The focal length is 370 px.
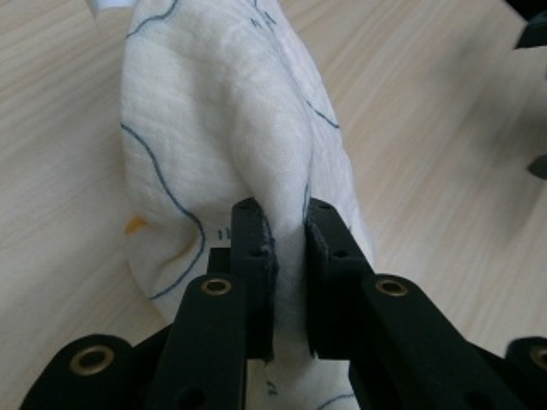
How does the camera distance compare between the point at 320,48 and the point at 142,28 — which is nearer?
the point at 142,28

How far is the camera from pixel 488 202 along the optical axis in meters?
0.244

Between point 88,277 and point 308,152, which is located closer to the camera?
point 308,152

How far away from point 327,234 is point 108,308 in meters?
0.103

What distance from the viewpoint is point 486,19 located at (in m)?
0.309

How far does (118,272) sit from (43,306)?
3.0cm

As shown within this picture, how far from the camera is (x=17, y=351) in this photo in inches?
5.05

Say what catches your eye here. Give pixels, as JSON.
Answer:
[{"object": "cloth", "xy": [228, 146]}]

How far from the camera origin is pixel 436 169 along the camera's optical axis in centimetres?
23.7

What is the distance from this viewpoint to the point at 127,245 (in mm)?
149

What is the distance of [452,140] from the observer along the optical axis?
250 millimetres

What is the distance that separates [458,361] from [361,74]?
215 mm

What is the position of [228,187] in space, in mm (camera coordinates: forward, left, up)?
(118, 15, 6)

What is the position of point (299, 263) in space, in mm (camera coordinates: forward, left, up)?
(91, -6, -14)

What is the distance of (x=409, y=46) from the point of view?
0.869ft

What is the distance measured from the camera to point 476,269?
0.223 metres

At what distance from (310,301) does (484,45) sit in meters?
0.298

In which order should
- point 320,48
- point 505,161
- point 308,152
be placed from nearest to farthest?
point 308,152, point 320,48, point 505,161
